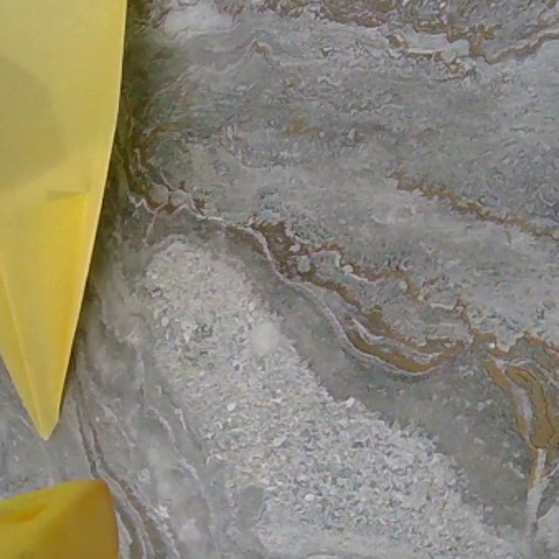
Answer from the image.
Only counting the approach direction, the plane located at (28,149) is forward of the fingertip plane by 20 centimetres.
